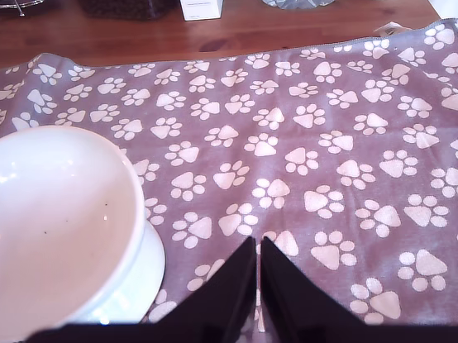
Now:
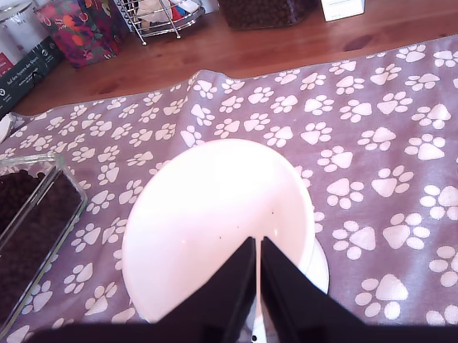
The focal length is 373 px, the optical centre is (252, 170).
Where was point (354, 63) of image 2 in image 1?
[207, 63]
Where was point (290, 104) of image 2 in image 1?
[142, 97]
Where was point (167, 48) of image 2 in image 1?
[7, 25]
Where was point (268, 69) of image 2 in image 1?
[121, 60]
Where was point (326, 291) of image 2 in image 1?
[160, 280]
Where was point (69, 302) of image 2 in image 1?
out of view
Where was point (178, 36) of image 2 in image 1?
[22, 14]
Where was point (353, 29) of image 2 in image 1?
[209, 31]
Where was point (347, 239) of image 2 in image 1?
[186, 229]
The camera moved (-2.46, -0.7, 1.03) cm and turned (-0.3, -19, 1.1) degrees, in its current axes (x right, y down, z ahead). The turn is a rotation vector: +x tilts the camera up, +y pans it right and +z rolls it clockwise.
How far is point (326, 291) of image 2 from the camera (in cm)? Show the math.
Match in image 1: (160, 280)
Lens distortion: small
Without the rotation = (160, 280) rotated by (0.3, 19, -1.1) degrees = (288, 276)
Disparity in x = 288 - 326 = -38 px
Pixels from centre = 288 - 252 = 36 px
Depth = (focal length * move right - pixels from centre * move ahead) / disparity = (373 * (-2.46) - 36 * 1.03) / (-38) = (-917.58 - 37.08) / (-38) = -954.66 / (-38) = 25.1 cm
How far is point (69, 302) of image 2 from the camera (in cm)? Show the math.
Match in image 1: out of view, so can't triangulate
Depth ~ 33.0 cm
